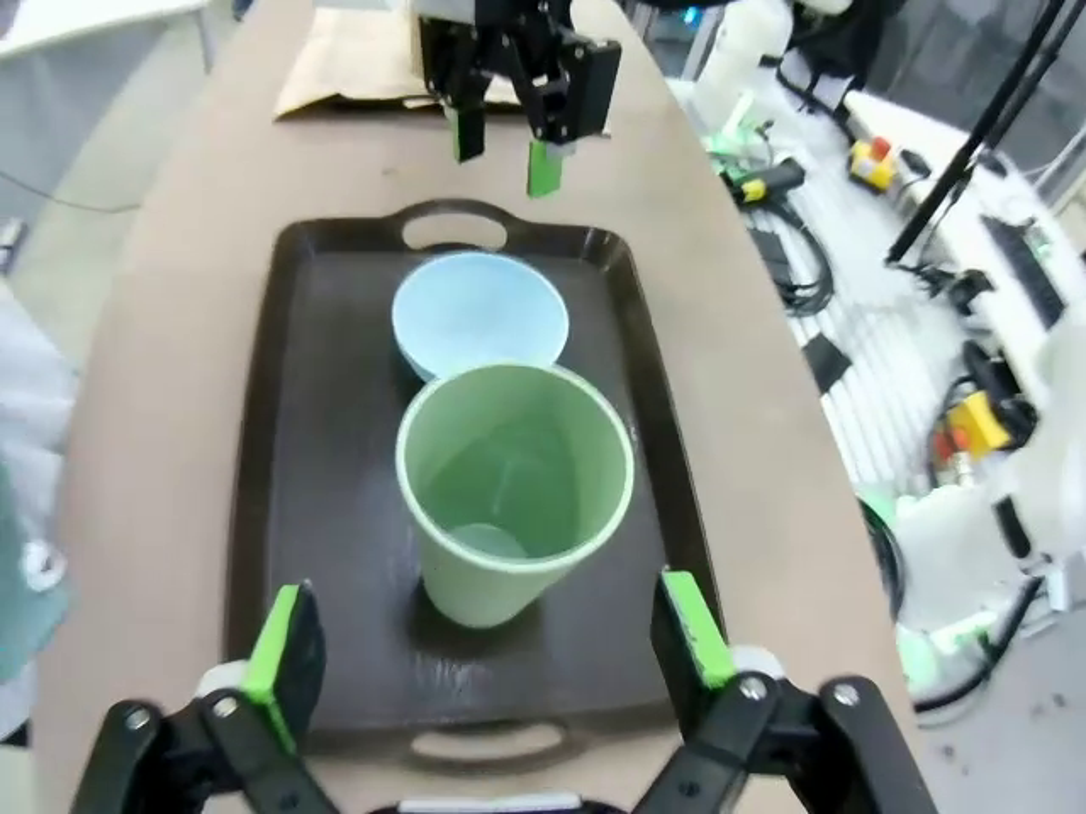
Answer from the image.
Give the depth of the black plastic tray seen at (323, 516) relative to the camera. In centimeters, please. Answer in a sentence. In camera coordinates, the black plastic tray seen at (323, 516) has a depth of 36.0 cm.
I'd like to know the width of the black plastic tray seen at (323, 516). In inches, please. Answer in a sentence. Side to side, the width of the black plastic tray seen at (323, 516) is about 11.2 in.
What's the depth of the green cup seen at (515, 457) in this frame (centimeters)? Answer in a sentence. Along the camera's viewing axis, the green cup seen at (515, 457) is 30.1 cm out.
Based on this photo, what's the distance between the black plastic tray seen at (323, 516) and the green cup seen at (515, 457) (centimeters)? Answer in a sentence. The Euclidean distance from the black plastic tray seen at (323, 516) to the green cup seen at (515, 457) measures 13.9 cm.
